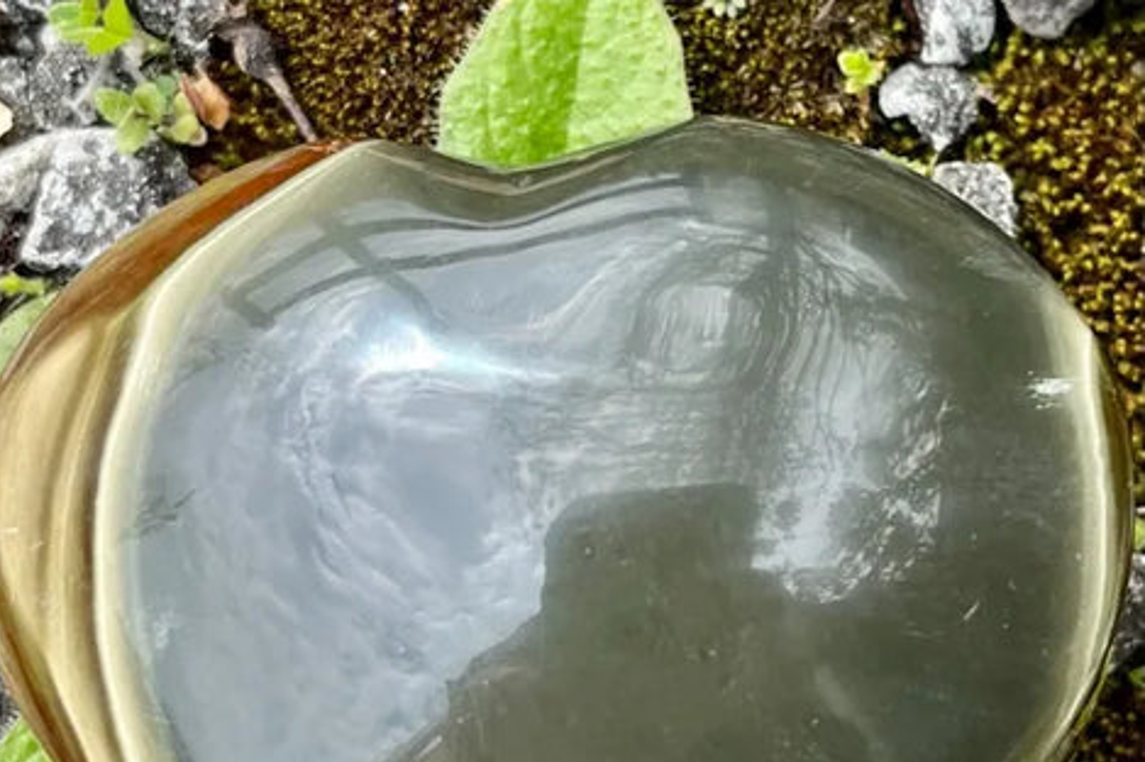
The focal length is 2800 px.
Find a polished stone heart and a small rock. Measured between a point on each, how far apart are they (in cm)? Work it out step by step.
Polished stone heart: at (555, 592), depth ≈ 18.8 cm
Small rock: at (96, 196), depth ≈ 25.2 cm
Gap in the image plane ≈ 5.5 cm
Depth gap = 25.2 - 18.8 = 6.4 cm
Total distance = sqrt(gap in the image plane^2 + depth gap^2) = sqrt(5.5^2 + 6.4^2) = 8.4 cm
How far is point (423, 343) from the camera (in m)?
0.193
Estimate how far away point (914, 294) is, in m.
0.197
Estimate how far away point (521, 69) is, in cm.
24.1
